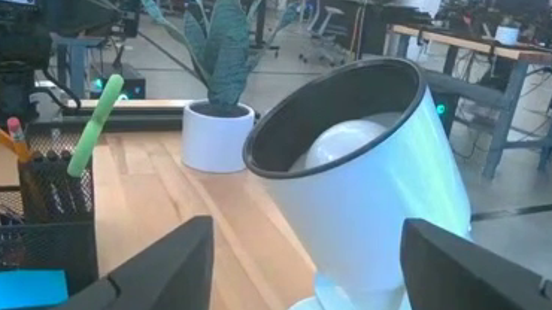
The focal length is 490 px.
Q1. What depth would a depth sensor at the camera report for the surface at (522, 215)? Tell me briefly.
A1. Depth: 2.70 meters.

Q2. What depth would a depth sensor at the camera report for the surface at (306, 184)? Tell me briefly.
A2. Depth: 0.24 meters.

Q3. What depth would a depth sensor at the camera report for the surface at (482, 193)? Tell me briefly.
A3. Depth: 2.95 meters.

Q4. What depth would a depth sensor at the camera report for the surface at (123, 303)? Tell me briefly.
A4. Depth: 0.07 meters.

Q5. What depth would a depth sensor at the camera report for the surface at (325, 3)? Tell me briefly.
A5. Depth: 4.26 meters.

